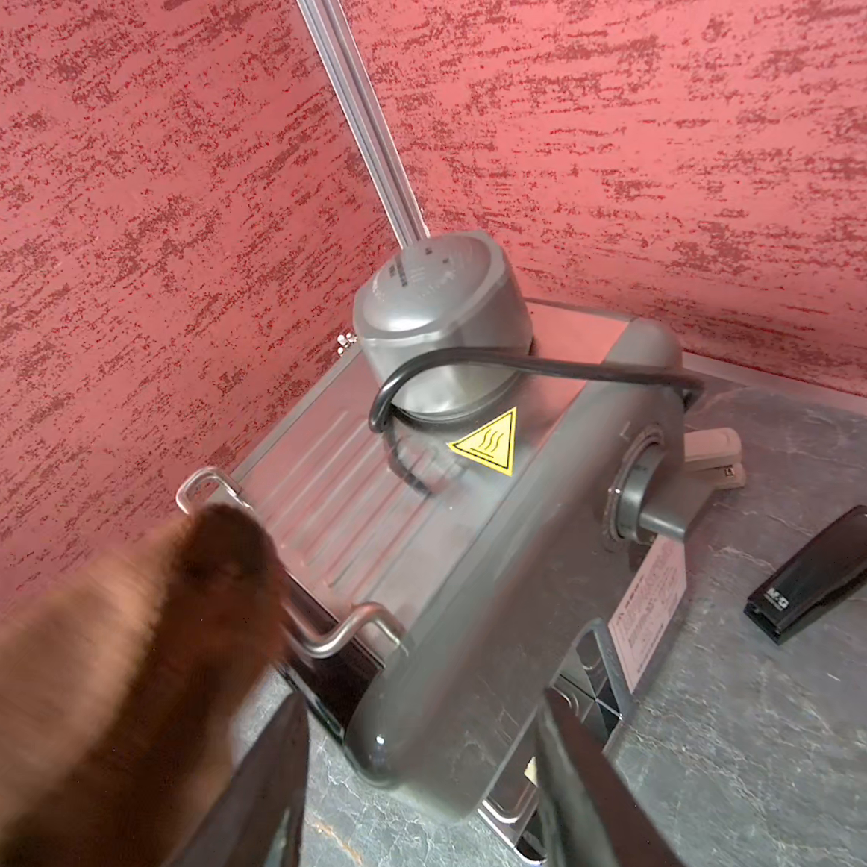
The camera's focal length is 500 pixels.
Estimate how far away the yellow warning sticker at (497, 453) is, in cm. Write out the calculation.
Physical size ≈ 2.4 cm
Opposite edges: (482, 426), (509, 475)
Size in pixels = √((509 − 482)² + (475 − 426)²) = 56 px
Distance = focal length × physical size ÷ size in pixels = 500 × 2.4 ÷ 56 = 21.4 cm
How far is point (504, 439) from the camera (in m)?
0.20
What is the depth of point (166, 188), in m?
0.56
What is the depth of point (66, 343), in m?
0.55
